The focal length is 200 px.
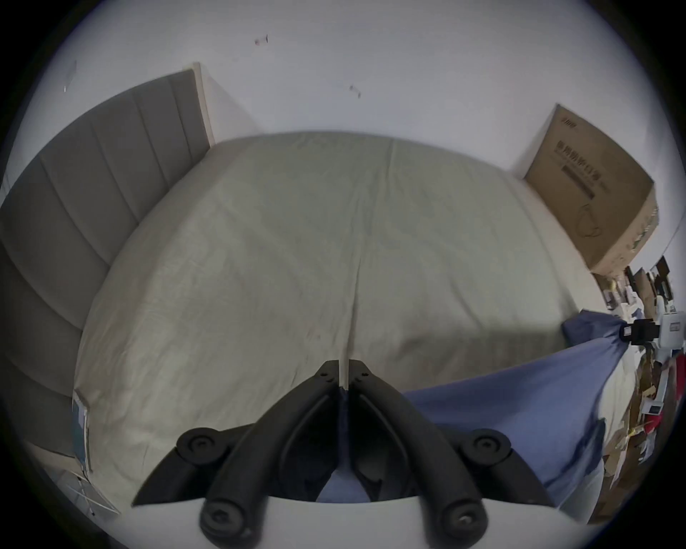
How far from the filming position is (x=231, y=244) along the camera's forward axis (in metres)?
0.301

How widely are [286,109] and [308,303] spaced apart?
74.8 centimetres

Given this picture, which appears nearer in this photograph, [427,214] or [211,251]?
[211,251]

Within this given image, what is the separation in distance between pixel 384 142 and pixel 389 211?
1.384 feet

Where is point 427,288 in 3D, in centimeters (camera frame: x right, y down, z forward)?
(12.0, 1.9, 27.5)

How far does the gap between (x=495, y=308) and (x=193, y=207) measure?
623 millimetres

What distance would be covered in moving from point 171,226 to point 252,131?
558 millimetres

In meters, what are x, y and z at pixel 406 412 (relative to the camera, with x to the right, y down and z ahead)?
(0.023, 0.049, 0.060)

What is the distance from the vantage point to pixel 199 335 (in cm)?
21.4

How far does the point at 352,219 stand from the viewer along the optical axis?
1.128ft

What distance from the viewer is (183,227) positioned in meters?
0.324

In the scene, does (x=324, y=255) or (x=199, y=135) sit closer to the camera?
(x=324, y=255)

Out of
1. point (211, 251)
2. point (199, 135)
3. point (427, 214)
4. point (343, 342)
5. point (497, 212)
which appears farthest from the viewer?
point (199, 135)

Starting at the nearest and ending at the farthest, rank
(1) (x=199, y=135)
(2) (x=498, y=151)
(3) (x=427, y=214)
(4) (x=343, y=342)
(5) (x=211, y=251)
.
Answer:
(4) (x=343, y=342)
(5) (x=211, y=251)
(3) (x=427, y=214)
(1) (x=199, y=135)
(2) (x=498, y=151)

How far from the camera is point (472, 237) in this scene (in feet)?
1.142

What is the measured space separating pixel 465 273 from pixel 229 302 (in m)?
0.359

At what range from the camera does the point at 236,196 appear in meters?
0.379

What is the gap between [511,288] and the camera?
287mm

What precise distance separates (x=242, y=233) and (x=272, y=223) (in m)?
0.054

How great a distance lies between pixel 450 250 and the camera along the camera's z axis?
0.322m

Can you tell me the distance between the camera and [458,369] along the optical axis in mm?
212

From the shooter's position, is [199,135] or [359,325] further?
[199,135]

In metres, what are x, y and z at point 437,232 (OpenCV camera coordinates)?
(0.172, -0.078, 0.344)
